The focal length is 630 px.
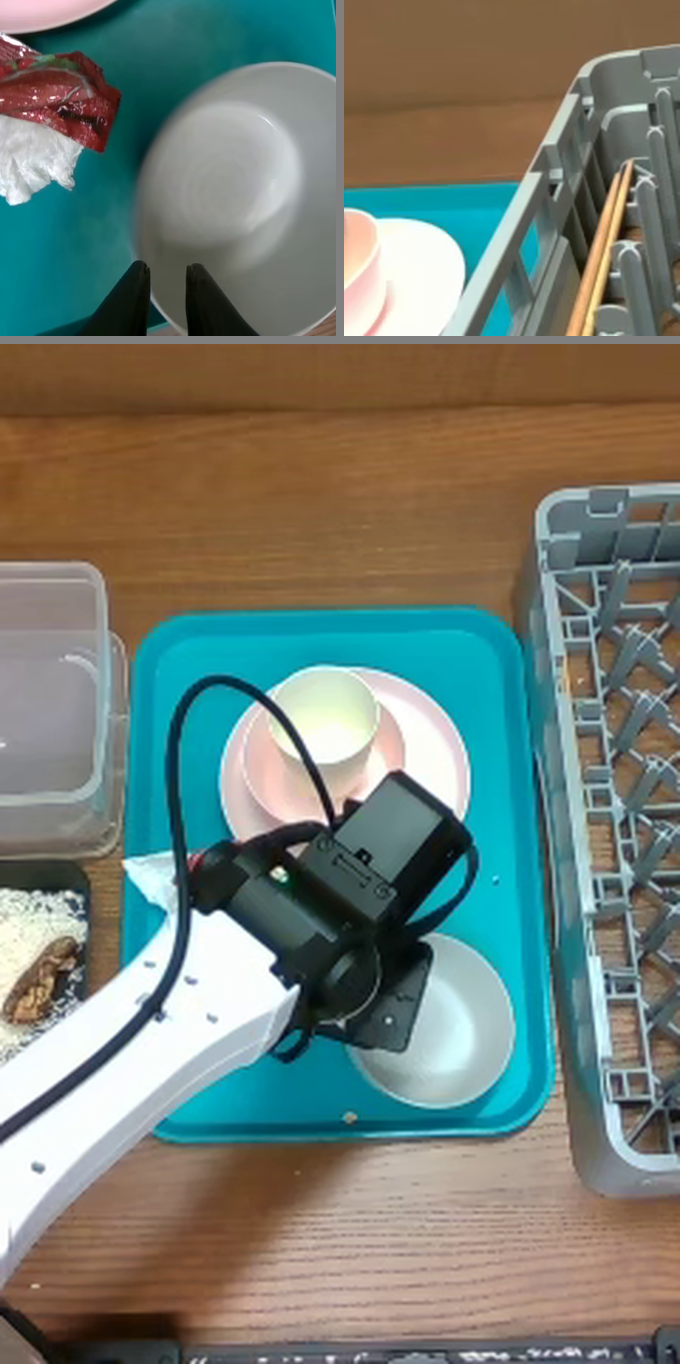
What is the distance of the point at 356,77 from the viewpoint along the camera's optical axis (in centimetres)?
75.9

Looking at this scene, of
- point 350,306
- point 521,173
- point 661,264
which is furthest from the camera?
point 521,173

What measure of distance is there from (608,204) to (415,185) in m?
0.218

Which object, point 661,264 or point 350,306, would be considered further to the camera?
point 350,306

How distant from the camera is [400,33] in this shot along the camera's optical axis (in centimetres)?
70.4

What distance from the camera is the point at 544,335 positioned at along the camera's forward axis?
11.94 inches

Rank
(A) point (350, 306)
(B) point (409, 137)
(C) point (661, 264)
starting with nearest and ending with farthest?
1. (C) point (661, 264)
2. (A) point (350, 306)
3. (B) point (409, 137)

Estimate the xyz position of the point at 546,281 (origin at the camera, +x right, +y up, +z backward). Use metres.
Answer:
(0.018, -0.056, -0.316)

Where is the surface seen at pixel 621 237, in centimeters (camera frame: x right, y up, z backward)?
(7.3, -4.5, -40.9)

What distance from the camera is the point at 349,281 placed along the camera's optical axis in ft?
1.219

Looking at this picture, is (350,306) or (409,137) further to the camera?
(409,137)

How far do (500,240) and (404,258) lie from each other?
6.68 inches

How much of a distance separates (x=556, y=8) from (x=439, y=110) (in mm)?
189

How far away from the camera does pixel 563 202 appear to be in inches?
13.97

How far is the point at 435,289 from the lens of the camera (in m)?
0.397

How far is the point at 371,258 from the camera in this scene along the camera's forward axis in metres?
0.391

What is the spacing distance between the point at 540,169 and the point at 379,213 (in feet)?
0.760

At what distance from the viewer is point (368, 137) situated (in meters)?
0.709

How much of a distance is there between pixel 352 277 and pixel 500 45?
358 millimetres

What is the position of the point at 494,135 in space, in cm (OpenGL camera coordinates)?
(-1.5, 3.3, -63.0)

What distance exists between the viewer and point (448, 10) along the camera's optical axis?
66.7cm

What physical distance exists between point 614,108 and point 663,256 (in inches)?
6.24
